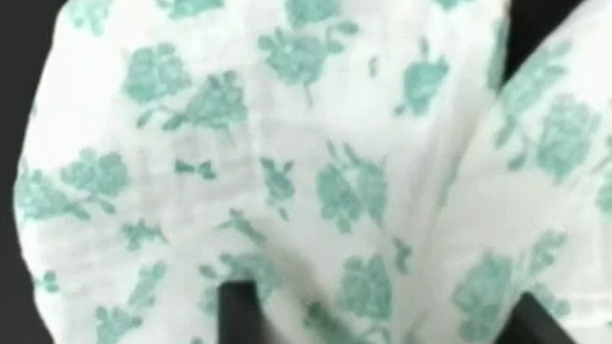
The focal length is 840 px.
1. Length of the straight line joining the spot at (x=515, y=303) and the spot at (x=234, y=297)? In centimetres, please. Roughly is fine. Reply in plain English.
They're about 5 cm apart.
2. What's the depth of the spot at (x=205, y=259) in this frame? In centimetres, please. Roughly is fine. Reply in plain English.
The camera is 18 cm from the spot at (x=205, y=259).
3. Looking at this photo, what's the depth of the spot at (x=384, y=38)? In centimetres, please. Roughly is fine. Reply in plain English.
About 17 cm.
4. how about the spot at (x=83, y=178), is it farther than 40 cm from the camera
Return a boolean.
false
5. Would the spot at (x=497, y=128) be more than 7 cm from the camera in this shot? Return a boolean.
true
